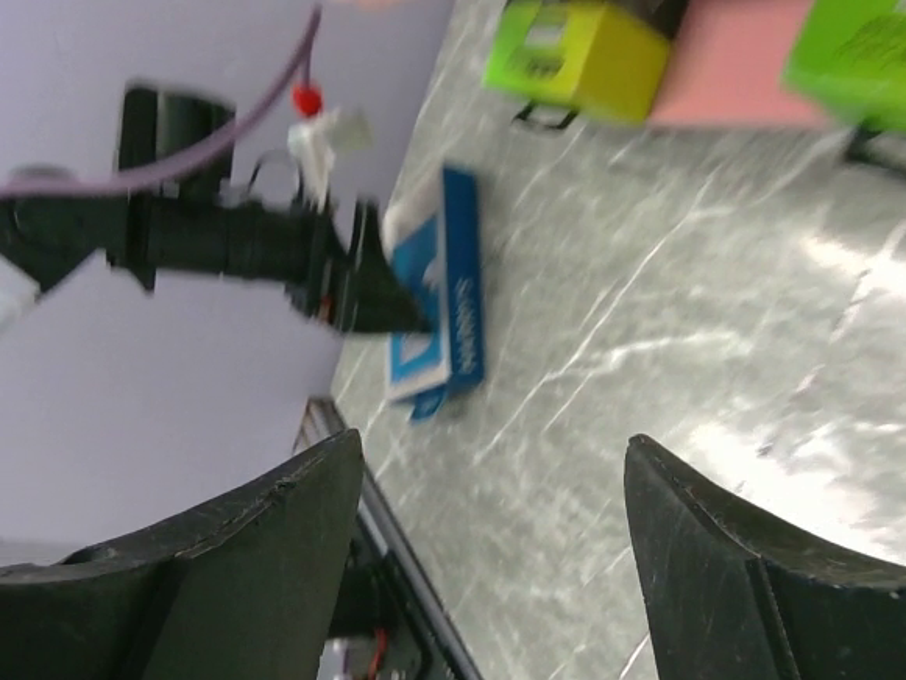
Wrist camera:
Input: Does the blue pack at (x=431, y=226) lie closer than 20 centimetres to the tips of the claw? Answer yes or no.
Output: No.
Input: How far is the pink board at (x=736, y=42) in front of your fingers, counting only the gripper's forward direction? Don't use digits.
Output: Twenty-four centimetres.
Input: Checking: how far is the box at (x=590, y=58) from my camera right now? Don't use digits.
Output: Thirty-one centimetres.
Input: Based on this wrist cam shot, is the box at (x=590, y=58) left of where the TCP is now? Answer yes or no.
Output: No.
Input: Tell me the sideways offset of the pink board at (x=736, y=42) relative to the end effector. Don't use digits.
Output: Right twelve centimetres.
